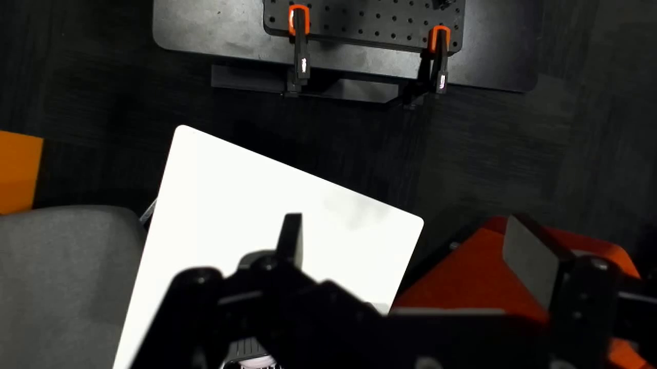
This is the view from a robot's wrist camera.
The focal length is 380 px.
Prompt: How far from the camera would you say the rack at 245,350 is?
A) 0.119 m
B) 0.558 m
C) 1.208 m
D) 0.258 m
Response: B

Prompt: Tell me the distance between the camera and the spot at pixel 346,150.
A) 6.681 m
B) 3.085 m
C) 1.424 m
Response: C

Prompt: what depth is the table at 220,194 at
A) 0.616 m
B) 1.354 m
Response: A

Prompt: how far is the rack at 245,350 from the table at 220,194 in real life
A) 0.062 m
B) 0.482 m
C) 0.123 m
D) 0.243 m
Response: D

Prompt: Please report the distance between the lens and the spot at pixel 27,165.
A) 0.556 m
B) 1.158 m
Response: B

